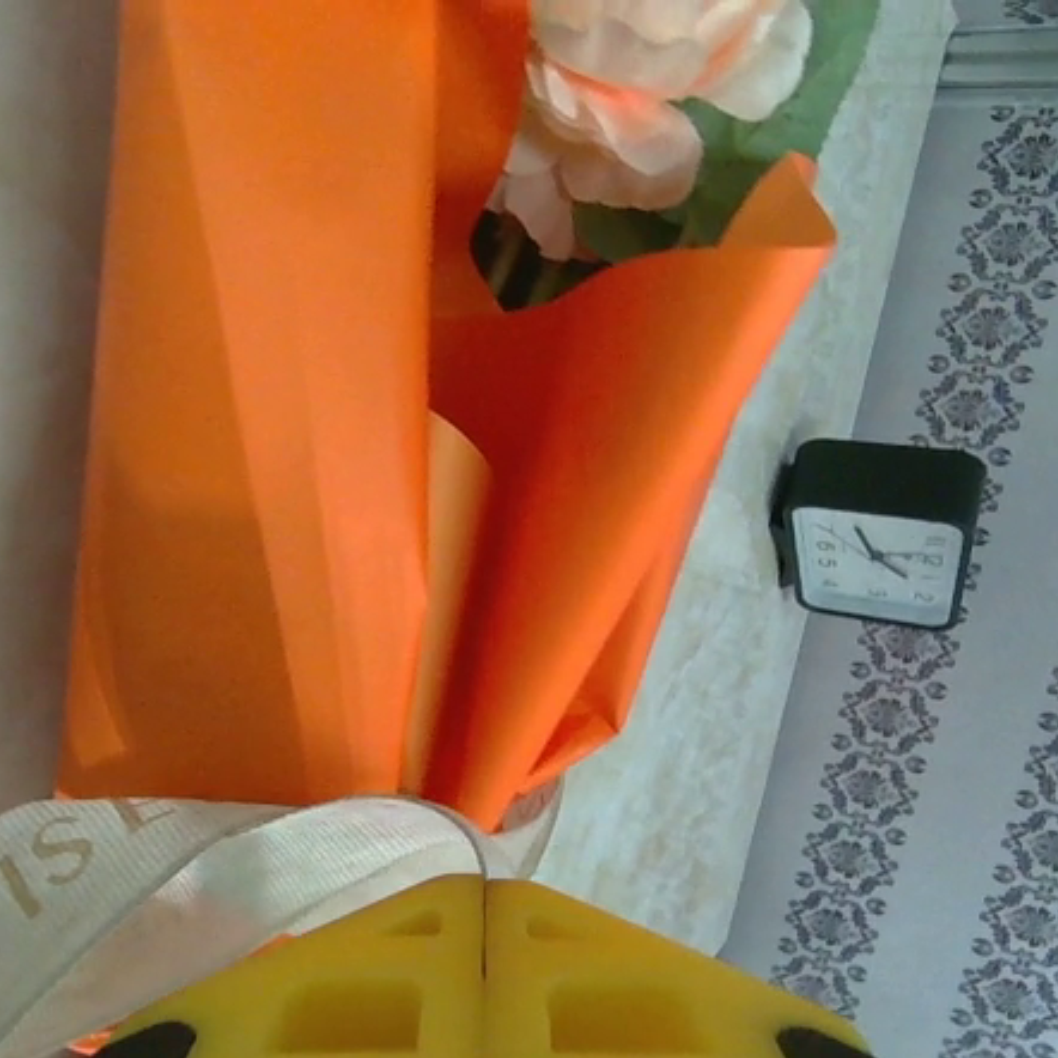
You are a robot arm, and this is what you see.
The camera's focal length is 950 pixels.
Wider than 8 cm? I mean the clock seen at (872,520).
Yes
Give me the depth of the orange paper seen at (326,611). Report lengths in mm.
125 mm.
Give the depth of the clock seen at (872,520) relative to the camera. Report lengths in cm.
It's about 50.0 cm away.
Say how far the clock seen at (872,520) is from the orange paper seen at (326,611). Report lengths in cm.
They're about 44.2 cm apart.
